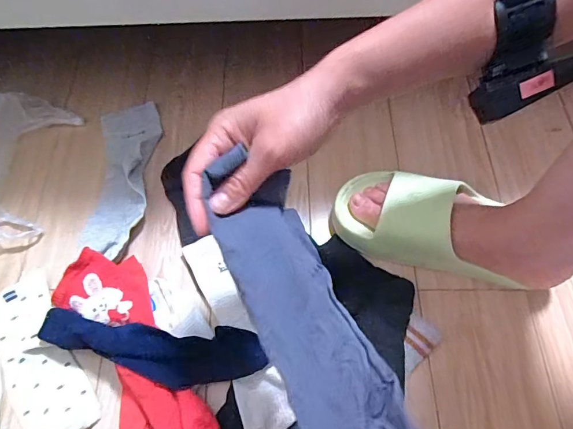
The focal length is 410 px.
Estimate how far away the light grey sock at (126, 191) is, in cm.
56.2
